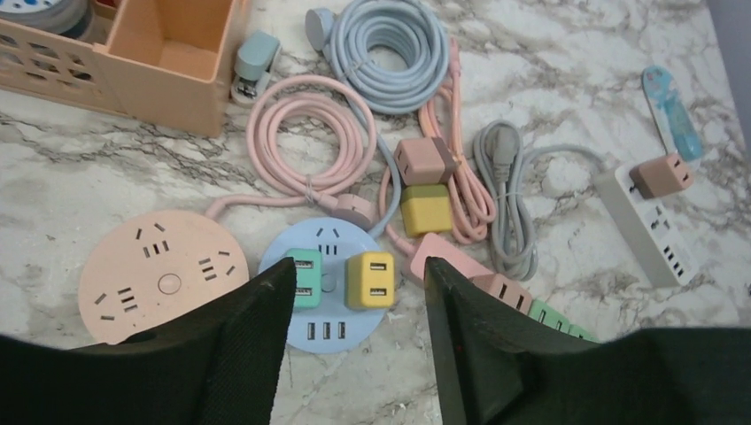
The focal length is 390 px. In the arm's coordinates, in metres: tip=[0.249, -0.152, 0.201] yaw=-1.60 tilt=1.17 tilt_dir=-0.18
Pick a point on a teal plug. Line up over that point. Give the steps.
Teal plug: at (308, 257)
Spot straight below the gripper: (308, 289)
Error right in the image ≈ -0.001 m
Error up in the image ≈ 0.021 m
Image right, in the arm's axes = (cos(yaw), sin(yaw)) = (cos(-1.60), sin(-1.60)) = (-0.029, -1.000)
Image up, in the arm's axes = (-sin(yaw), cos(yaw)) = (1.000, -0.029)
Move = error right × image right + error up × image up = -0.001 × (-0.029, -1.000) + 0.021 × (1.000, -0.029) = (0.021, 0.000) m
Target = tip + move = (0.249, -0.152) + (0.021, 0.000) = (0.270, -0.152) m
Length of the move = √(0.021² + 0.000²) = 0.021 m
Lined up before moving (within 0.02 m)? 0.021 ≥ 0.02, so no
